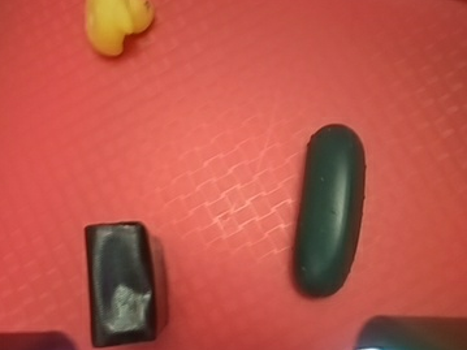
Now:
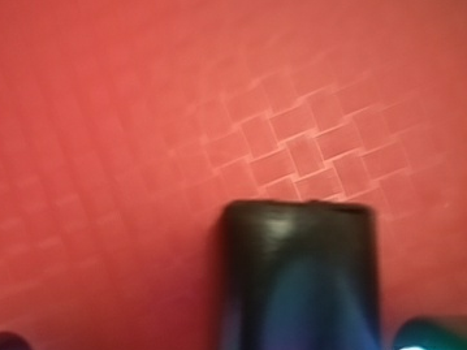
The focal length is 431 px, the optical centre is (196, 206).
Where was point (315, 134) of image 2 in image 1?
[156, 190]
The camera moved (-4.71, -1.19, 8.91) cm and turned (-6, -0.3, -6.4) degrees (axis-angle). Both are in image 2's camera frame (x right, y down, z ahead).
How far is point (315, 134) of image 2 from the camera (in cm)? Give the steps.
Same point in image 1: (156, 190)
Lens distortion: small
With the camera's turn undone = (156, 190) rotated by (6, 0.3, 6.4) degrees = (162, 140)
Parallax in x = 162 - 315 = -153 px
Pixels from centre = 162 - 196 = -34 px
Depth = (focal length * move right - pixels from centre * move ahead) / parallax = (431 * (-4.71) - (-34) * 8.91) / (-153) = (-2030.01 - (-302.94)) / (-153) = -1727.07 / (-153) = 11.3 cm
